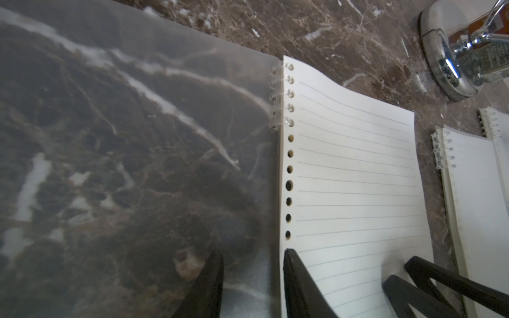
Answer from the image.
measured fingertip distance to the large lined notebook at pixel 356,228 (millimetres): 94
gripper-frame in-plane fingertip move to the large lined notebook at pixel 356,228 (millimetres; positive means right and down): (82, 21)
